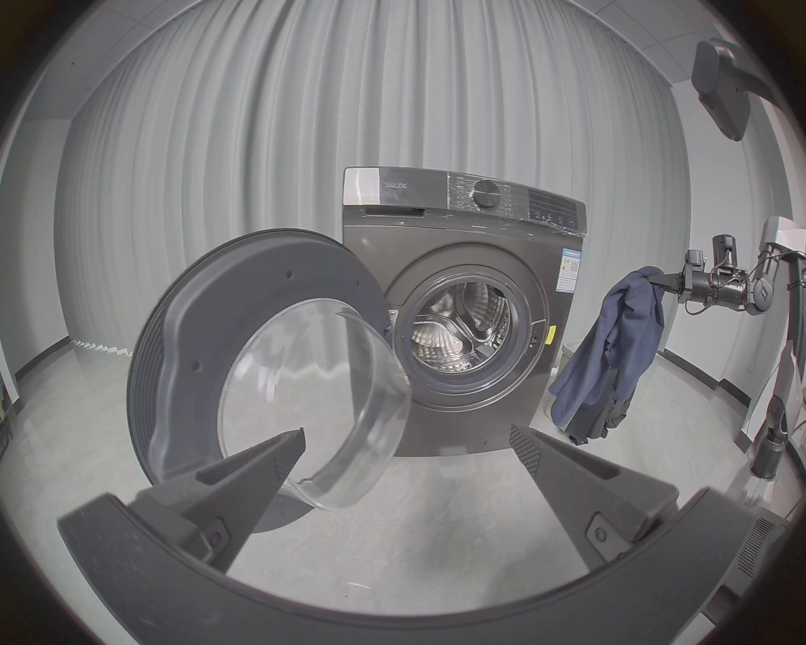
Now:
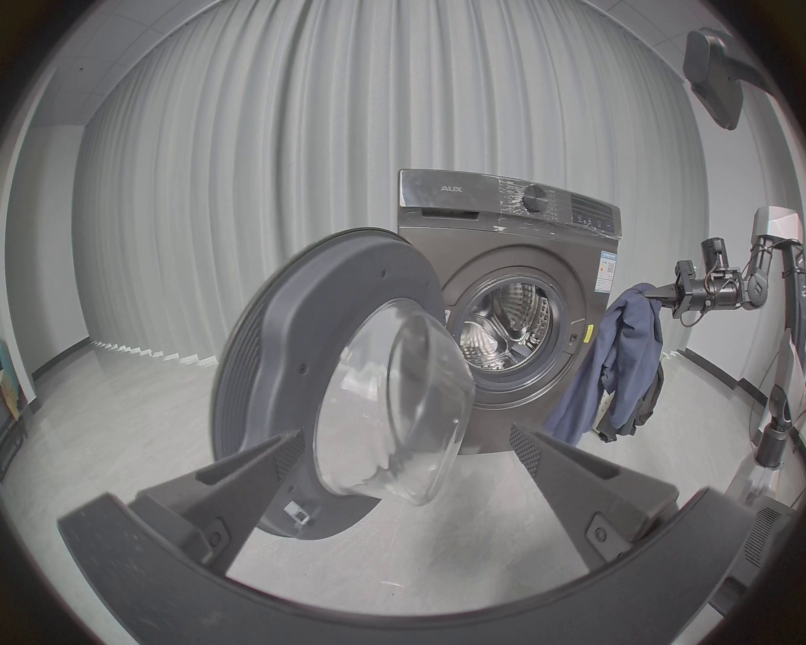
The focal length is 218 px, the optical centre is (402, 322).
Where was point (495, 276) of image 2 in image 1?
[445, 275]
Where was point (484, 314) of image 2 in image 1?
[447, 314]
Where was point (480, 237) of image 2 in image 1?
[428, 235]
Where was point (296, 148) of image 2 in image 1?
[264, 146]
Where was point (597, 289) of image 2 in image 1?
[559, 288]
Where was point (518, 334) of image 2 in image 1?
[483, 335]
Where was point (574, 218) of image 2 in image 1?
[532, 214]
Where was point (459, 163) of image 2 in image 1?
[426, 161]
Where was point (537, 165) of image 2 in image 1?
[508, 163]
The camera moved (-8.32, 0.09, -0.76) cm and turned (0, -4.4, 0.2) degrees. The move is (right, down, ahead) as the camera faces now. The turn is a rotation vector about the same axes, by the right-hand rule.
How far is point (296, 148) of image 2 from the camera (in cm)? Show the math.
Match in image 1: (264, 146)
Lens distortion: too large to triangulate
Estimated depth ≈ 75.2 cm
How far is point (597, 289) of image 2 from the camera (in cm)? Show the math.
Match in image 1: (559, 288)
Lens distortion: too large to triangulate
Estimated depth ≈ 46.1 cm
